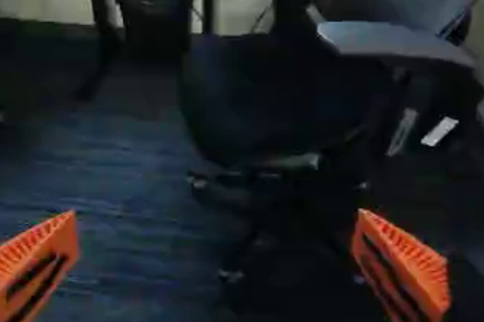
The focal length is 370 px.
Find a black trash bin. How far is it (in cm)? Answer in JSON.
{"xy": [156, 3], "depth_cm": 174.0}
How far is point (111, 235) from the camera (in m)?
1.16
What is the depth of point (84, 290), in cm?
103.2
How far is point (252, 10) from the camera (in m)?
1.92
